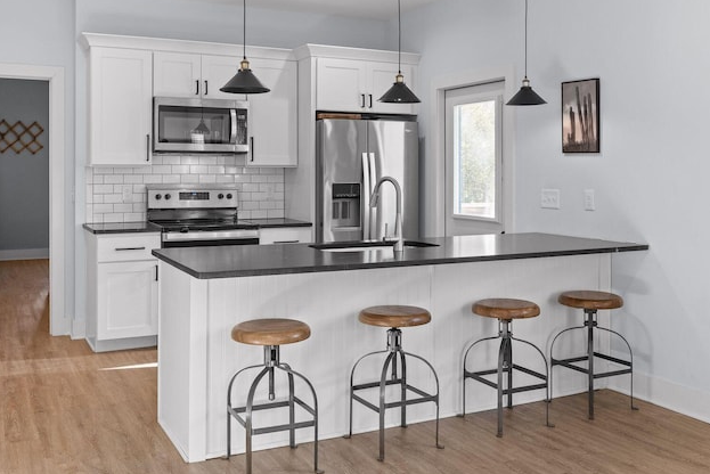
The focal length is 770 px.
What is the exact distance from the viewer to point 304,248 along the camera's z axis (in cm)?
416

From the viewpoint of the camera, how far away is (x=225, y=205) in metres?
6.44

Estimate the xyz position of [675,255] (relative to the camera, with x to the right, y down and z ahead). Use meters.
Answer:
(1.74, 0.10, 4.17)

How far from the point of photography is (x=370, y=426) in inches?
153

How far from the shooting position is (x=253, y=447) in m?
3.61

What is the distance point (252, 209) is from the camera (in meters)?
6.62

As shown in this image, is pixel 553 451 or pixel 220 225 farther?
pixel 220 225

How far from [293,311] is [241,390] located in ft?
1.44

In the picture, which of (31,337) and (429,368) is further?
(31,337)

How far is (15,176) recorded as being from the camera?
10959mm

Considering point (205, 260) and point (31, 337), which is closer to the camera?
point (205, 260)

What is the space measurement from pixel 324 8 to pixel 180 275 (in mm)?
3627

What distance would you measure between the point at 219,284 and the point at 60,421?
1.27 meters

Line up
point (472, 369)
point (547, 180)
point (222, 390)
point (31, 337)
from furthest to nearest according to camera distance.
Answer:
point (31, 337), point (547, 180), point (472, 369), point (222, 390)

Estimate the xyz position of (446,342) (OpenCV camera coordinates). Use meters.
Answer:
(0.48, 0.56, 4.07)

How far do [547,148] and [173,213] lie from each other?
302 centimetres

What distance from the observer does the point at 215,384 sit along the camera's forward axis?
352 cm

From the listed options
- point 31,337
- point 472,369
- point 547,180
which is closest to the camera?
point 472,369

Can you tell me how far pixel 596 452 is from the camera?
3.56 meters

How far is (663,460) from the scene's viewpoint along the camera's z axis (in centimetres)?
348

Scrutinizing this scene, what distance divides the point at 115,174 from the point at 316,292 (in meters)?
3.00

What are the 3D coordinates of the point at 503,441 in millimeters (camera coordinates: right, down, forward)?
(718, 991, 3720)

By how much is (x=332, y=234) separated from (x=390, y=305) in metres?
2.39
